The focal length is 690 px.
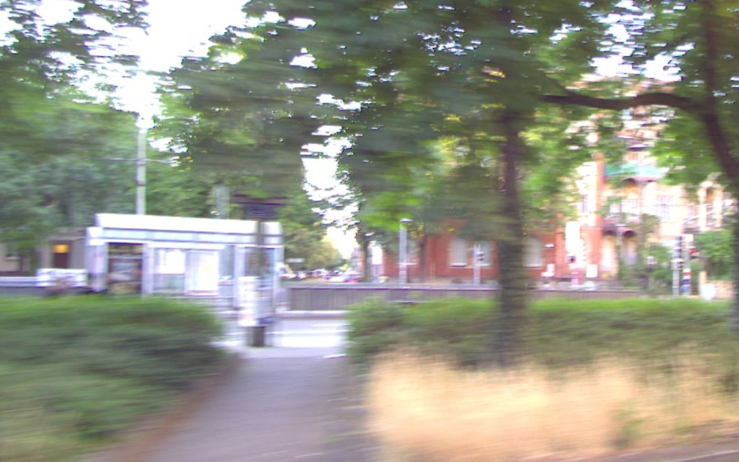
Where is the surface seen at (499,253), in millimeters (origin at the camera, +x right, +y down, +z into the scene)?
(1429, 232, 7557)

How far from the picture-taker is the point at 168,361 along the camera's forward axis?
739 centimetres

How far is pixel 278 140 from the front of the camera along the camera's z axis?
18.2 feet

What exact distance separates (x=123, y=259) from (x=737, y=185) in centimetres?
1601

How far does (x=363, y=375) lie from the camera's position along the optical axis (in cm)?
771

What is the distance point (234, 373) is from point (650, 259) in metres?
51.2

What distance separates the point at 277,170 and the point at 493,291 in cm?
321

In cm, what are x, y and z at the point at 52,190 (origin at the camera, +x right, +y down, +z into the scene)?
(-1785, -216, 3990)

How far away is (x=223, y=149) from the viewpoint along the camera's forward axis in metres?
5.64

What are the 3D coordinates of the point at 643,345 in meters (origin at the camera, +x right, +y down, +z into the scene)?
(3.37, 1.35, 8.32)

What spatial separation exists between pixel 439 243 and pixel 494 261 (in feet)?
168

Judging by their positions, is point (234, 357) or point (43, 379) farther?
point (234, 357)

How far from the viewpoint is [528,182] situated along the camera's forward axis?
490 inches

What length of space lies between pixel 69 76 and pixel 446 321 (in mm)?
5786

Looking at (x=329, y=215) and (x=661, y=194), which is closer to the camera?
(x=329, y=215)

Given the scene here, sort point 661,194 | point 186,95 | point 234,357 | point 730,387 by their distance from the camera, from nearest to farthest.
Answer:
point 186,95
point 730,387
point 234,357
point 661,194

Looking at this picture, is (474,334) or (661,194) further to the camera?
(661,194)

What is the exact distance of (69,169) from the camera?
3772 cm

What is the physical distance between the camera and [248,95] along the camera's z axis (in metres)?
5.53

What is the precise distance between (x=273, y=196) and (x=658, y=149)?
39.3ft

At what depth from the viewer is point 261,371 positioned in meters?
9.08

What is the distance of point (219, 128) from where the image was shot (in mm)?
5307

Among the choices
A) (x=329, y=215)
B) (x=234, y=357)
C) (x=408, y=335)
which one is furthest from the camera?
(x=329, y=215)
